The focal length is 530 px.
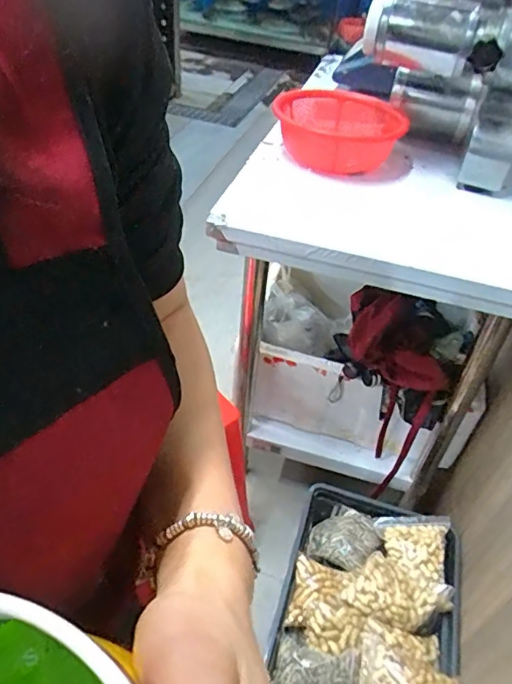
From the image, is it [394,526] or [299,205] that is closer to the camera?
[394,526]

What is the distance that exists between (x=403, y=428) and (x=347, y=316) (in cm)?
32.7

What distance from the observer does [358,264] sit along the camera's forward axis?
0.829 meters

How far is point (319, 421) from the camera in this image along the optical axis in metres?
1.255

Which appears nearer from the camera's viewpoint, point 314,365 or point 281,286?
point 314,365

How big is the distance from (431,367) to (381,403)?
0.135m

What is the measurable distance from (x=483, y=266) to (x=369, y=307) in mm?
264

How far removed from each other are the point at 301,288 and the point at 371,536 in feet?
2.005

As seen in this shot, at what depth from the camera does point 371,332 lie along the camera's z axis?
3.474 feet

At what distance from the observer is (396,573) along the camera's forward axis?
3.129 feet

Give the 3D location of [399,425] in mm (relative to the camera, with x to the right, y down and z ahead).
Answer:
(305, 178, 1127)

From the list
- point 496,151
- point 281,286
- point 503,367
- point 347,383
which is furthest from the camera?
point 281,286

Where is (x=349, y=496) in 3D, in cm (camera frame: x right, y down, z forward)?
(19.7, 32.4, 111.2)

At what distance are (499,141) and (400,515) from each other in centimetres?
71.4

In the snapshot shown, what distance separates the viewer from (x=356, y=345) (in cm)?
110.6

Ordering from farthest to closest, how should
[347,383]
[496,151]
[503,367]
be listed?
[347,383], [503,367], [496,151]

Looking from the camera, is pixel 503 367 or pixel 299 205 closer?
pixel 503 367

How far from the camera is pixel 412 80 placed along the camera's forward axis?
3.429 feet

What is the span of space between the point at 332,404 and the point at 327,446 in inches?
5.54

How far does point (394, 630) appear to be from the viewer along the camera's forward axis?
0.894 metres

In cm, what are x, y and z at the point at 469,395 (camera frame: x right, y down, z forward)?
(43.8, 11.0, 109.0)

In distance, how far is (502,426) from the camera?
102.6 centimetres

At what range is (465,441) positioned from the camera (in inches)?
44.42
